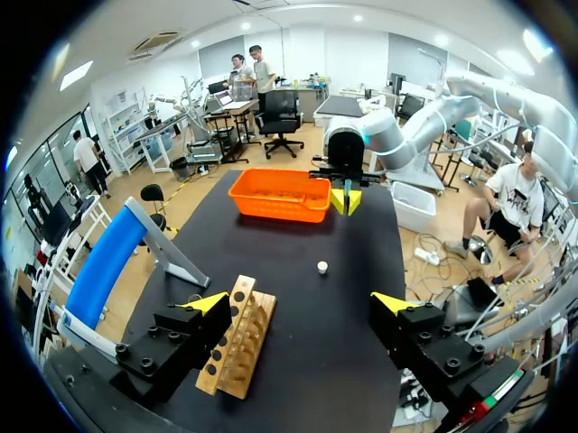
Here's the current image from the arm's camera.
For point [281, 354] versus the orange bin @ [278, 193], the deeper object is the orange bin @ [278, 193].
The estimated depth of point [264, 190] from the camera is 659 millimetres.
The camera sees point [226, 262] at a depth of 477 millimetres.
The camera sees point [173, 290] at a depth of 414 millimetres.
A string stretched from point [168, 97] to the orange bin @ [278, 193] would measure 2502 millimetres.
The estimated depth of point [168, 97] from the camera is 1663 millimetres.
